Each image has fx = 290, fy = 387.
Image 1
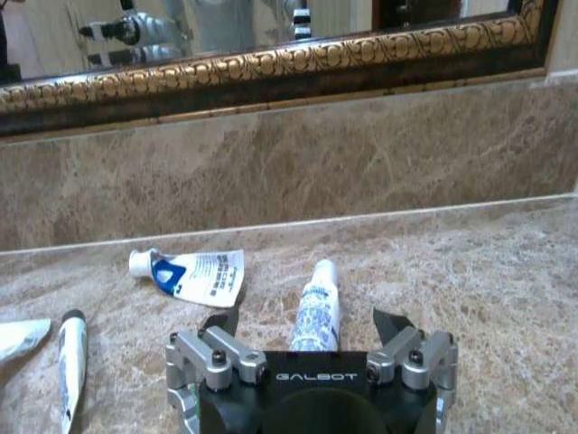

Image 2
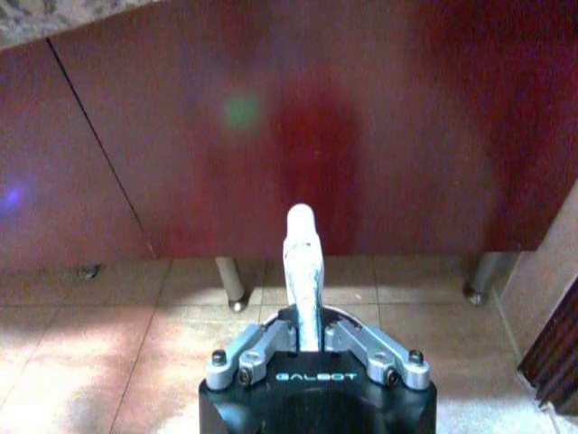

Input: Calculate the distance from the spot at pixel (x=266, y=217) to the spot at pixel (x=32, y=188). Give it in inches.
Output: 16.7 inches
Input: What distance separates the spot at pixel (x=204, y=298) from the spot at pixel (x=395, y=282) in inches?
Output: 18.4 inches
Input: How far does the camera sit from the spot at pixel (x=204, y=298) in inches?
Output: 27.9 inches
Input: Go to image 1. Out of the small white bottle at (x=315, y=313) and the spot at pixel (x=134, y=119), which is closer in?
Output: The small white bottle at (x=315, y=313)
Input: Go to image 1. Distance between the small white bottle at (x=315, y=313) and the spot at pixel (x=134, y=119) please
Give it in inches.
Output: 12.3 inches
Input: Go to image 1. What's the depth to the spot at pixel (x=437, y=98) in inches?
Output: 14.3 inches
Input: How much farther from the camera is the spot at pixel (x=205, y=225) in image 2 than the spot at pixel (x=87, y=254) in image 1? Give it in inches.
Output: 4.7 inches
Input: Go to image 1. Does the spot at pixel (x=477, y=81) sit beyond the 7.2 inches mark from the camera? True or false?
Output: True
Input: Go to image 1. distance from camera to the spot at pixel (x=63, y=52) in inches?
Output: 72.3 inches
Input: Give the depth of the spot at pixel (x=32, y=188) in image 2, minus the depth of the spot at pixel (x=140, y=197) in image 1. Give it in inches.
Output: 4.2 inches
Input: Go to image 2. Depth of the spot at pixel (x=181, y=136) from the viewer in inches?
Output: 17.8 inches
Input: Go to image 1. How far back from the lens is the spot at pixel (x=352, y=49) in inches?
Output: 13.1 inches
